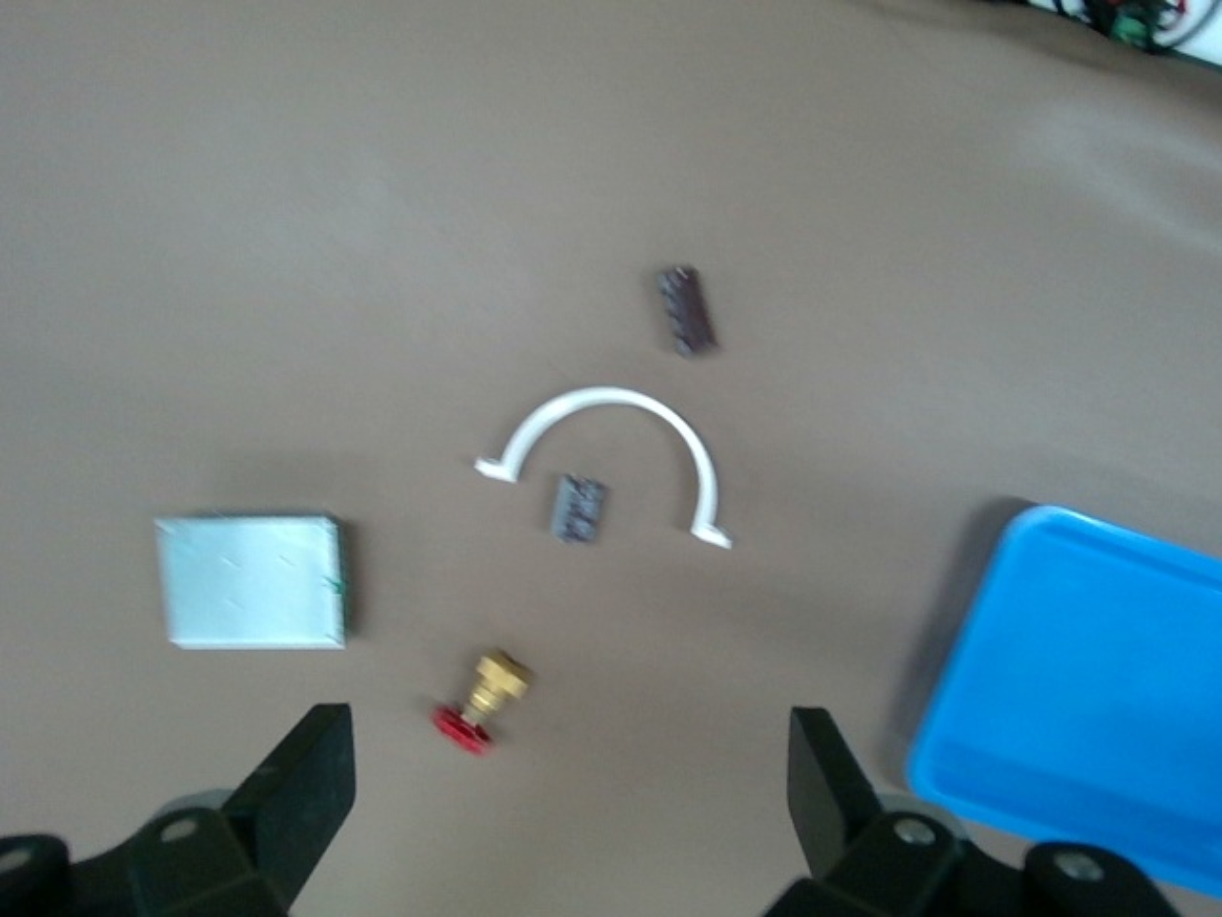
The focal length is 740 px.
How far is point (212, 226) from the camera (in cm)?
55.7
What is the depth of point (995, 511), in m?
0.594
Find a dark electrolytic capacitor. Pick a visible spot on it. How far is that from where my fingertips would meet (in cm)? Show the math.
Where the fingertips would meet: at (570, 746), depth: about 16.4 cm
Dark electrolytic capacitor: at (680, 281), depth: about 54.2 cm
Forward = object depth - fingertip depth = 54.2 - 16.4 = 37.8 cm
Right of the fingertips: about 5.7 cm
Down from the fingertips: about -19.8 cm
Total distance = sqrt(forward^2 + right^2 + down^2) = sqrt(37.8^2 + 5.7^2 + (-19.8)^2) = 43.1 cm
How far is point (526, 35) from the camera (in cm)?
54.0
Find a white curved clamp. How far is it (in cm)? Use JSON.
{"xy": [503, 469], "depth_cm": 56.2}
